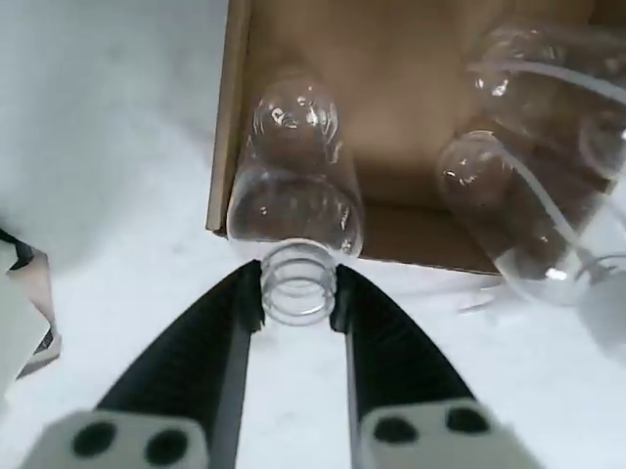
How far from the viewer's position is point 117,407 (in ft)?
0.268

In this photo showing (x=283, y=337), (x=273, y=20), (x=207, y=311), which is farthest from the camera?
(x=283, y=337)

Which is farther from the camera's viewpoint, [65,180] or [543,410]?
[543,410]

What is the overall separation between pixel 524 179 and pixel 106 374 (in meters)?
0.250

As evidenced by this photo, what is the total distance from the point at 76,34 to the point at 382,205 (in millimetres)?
156

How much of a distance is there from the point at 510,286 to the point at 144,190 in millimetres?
204

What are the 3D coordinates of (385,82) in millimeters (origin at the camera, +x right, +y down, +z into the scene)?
(36, -66, 201)

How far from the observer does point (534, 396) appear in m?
0.294

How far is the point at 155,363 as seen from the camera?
94mm

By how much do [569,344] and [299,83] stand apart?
23.3 centimetres

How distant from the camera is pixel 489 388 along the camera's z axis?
0.287m

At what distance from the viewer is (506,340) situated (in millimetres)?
272

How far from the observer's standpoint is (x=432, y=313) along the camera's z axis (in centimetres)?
25.8

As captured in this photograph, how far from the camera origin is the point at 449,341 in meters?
0.268

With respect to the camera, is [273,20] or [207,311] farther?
[273,20]

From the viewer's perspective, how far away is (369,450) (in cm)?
7.3

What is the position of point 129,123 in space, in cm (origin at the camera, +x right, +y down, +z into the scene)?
(-7.9, -4.7, 19.8)
